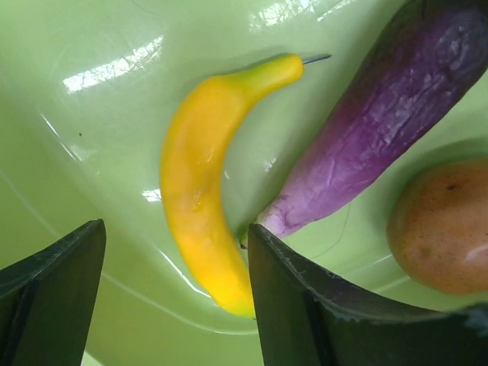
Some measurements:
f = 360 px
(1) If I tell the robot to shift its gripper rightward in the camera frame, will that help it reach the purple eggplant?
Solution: Yes.
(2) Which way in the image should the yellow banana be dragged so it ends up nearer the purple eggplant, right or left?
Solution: Right.
